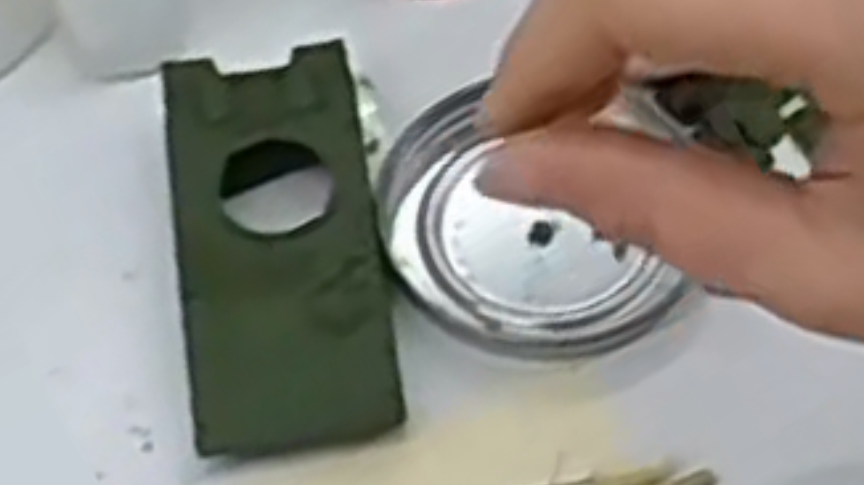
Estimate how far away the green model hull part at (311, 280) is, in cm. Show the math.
Opposite edges: (261, 69), (303, 455)
Physical size ~ 9.1 cm
Size in the image = sqrt((303 - 261)**2 + (455 - 69)**2) = 388 px
Focal length ~ 1630 px
Depth = focal length * physical size / size in the image = 1630 * 9.1 / 388 = 38.2 cm
